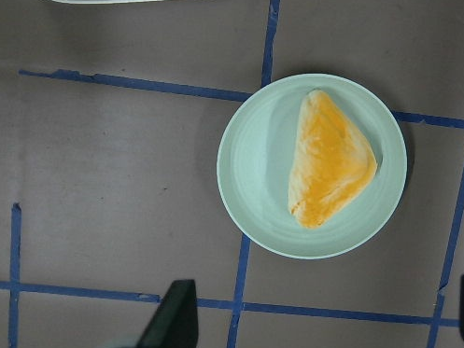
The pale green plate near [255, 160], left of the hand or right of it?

Left

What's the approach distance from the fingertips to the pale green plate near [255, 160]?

0.304 metres

